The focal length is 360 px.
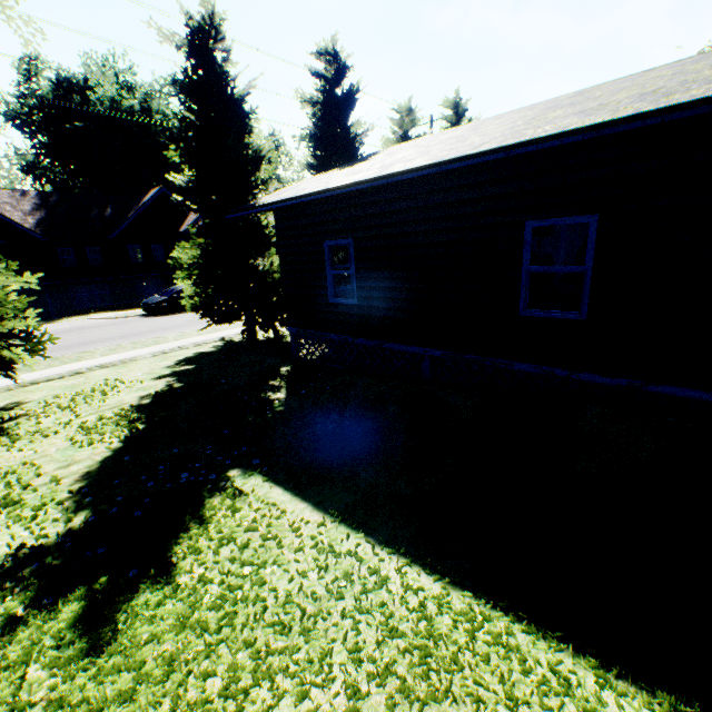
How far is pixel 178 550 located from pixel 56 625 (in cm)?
114

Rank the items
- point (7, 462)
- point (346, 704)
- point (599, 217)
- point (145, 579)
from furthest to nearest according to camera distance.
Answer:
point (7, 462) → point (599, 217) → point (145, 579) → point (346, 704)

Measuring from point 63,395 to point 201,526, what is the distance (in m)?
7.96

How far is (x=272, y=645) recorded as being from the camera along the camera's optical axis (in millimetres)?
3117

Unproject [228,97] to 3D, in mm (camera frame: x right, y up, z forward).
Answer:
(-4028, 8180, 11258)

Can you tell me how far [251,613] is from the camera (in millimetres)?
3414

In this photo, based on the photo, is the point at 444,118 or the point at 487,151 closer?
the point at 487,151

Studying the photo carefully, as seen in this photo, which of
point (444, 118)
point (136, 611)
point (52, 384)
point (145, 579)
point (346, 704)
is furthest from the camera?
point (444, 118)

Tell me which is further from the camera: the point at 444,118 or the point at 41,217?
the point at 41,217

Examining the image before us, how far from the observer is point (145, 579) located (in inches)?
150

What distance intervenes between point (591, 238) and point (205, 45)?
12.6 metres

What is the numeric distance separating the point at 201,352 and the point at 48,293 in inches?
1062

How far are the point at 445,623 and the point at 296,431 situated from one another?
4323mm

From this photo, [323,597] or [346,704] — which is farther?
[323,597]

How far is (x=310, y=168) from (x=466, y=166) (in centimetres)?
1249

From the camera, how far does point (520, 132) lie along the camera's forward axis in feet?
17.6

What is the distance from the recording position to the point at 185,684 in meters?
2.84

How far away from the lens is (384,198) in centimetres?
773

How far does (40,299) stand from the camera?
2997 cm

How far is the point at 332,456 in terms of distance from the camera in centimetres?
577

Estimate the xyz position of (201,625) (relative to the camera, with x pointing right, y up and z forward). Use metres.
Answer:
(-1.42, -2.49, 3.29)

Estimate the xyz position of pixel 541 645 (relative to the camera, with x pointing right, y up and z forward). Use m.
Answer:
(1.48, -2.32, 2.85)

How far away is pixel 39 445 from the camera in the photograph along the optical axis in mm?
7008
